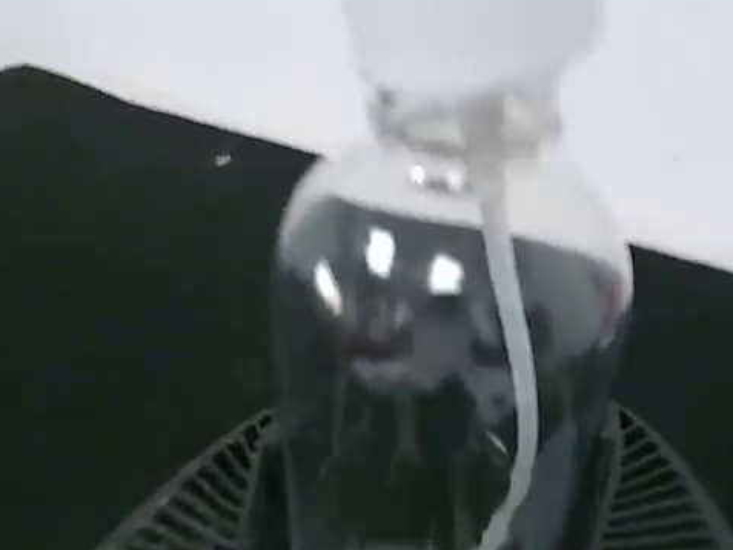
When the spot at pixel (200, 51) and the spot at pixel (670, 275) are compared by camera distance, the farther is the spot at pixel (200, 51).
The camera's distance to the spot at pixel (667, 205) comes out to 25.3 cm.
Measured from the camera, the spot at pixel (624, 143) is 25.2 cm away.
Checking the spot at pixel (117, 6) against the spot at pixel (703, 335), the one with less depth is the spot at pixel (703, 335).
